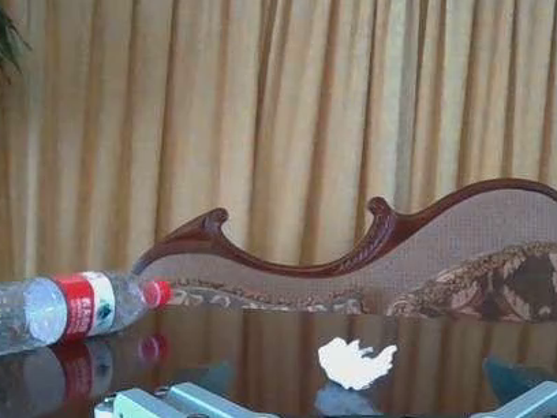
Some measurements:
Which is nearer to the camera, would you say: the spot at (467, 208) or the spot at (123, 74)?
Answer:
Between the spot at (467, 208) and the spot at (123, 74), the one more in the foreground is the spot at (467, 208).
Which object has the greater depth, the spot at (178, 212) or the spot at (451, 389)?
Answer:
Of the spot at (178, 212) and the spot at (451, 389), the one sitting further away is the spot at (178, 212).
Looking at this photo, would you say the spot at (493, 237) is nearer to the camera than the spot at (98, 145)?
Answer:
Yes.
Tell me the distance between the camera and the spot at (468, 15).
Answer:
Looking through the camera, the spot at (468, 15) is about 2.41 m away.
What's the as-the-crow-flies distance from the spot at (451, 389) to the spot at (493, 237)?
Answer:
The vector from the spot at (451, 389) to the spot at (493, 237) has a length of 1.50 m.
